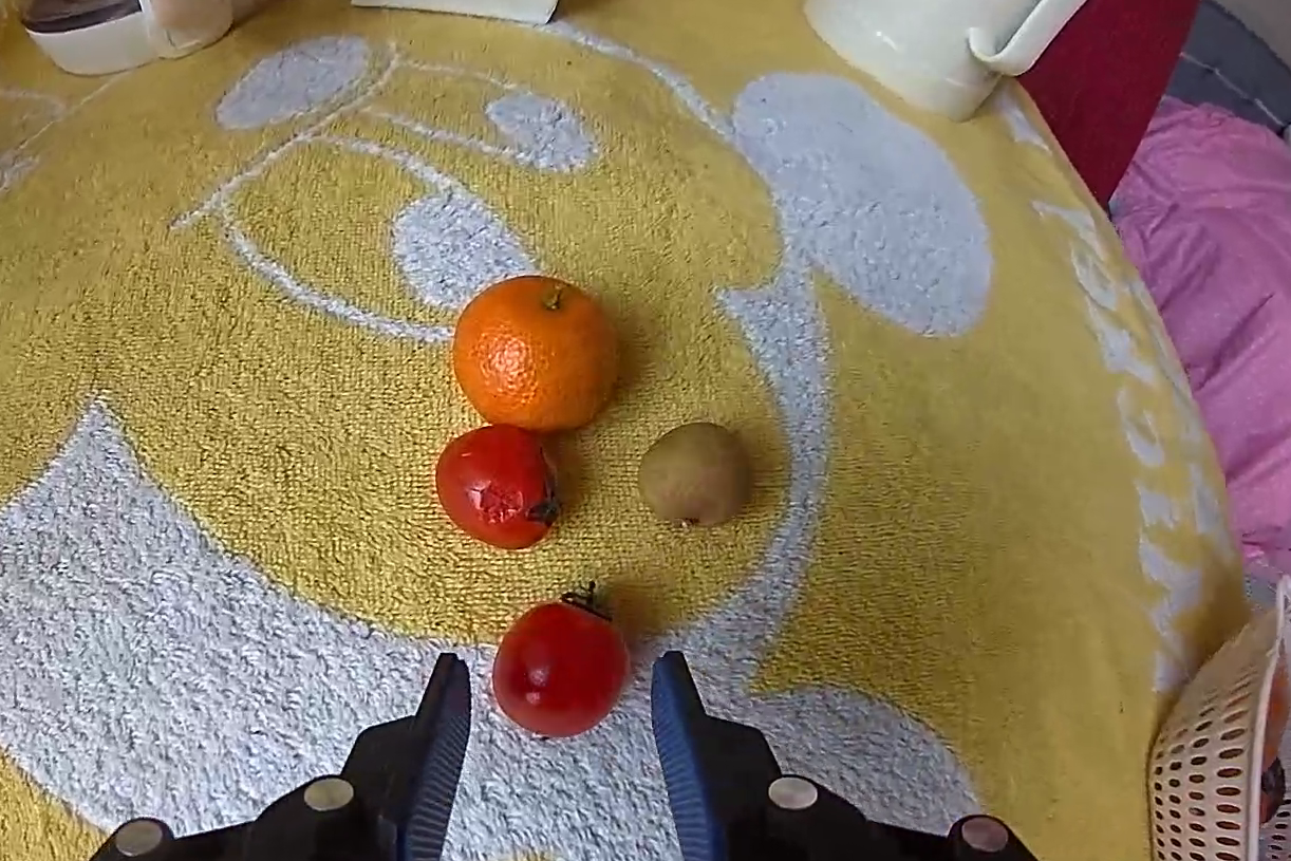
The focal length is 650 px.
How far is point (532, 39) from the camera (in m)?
0.22
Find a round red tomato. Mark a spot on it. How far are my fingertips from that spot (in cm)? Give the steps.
Where the fingertips would meet: at (558, 675), depth ≈ 13.1 cm
Round red tomato: at (492, 472), depth ≈ 14.1 cm
Ahead = object depth - fingertip depth = 14.1 - 13.1 = 1.0 cm
Right of the fingertips ≈ -1.4 cm
Down from the fingertips ≈ -4.2 cm
Total distance = sqrt(ahead^2 + right^2 + down^2) = sqrt(1.0^2 + (-1.4)^2 + (-4.2)^2) = 4.5 cm
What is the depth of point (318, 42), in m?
0.20
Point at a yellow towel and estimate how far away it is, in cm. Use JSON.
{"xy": [88, 535], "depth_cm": 13.8}
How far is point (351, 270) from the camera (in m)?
0.17
